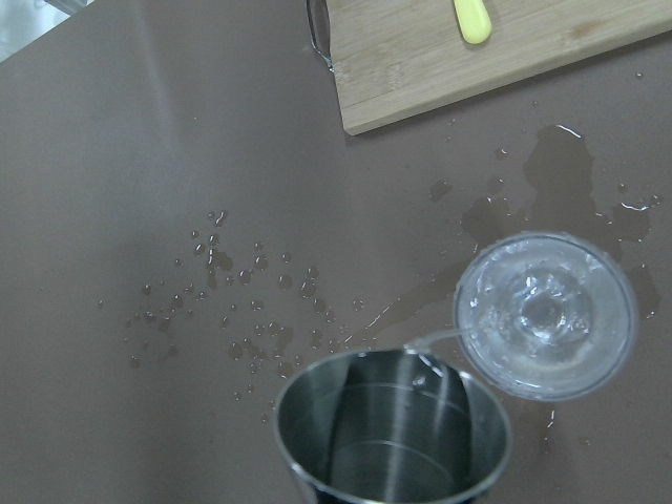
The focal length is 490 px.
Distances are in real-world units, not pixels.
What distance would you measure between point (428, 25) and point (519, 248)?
271mm

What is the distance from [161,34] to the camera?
1.811 feet

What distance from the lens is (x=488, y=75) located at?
1.237 ft

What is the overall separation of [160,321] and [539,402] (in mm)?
372

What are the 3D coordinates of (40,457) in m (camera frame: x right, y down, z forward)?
(-0.351, 0.240, 0.575)

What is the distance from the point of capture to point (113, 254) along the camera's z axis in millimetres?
553

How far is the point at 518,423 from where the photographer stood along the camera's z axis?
36.2cm

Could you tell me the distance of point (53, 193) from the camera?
1.992ft

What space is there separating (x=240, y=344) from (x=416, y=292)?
0.593 feet

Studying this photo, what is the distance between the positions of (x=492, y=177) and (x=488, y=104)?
0.060 m

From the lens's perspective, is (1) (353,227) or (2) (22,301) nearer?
(1) (353,227)

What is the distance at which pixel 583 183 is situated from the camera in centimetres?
35.8

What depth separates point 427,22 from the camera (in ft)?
1.316

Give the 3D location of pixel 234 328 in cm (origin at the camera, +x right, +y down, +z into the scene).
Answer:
(-9.9, 7.1, 47.5)

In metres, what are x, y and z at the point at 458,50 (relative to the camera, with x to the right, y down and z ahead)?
(0.097, -0.162, 0.388)

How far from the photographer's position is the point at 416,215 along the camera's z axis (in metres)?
0.409

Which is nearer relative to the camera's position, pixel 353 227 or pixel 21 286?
pixel 353 227

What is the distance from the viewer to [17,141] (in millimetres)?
648

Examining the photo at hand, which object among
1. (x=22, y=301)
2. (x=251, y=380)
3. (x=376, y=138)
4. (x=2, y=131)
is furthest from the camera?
(x=2, y=131)

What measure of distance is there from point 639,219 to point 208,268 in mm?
378

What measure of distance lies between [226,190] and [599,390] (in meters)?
0.369

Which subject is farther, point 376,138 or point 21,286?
point 21,286

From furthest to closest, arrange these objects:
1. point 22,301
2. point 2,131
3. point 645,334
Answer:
point 2,131 > point 22,301 > point 645,334
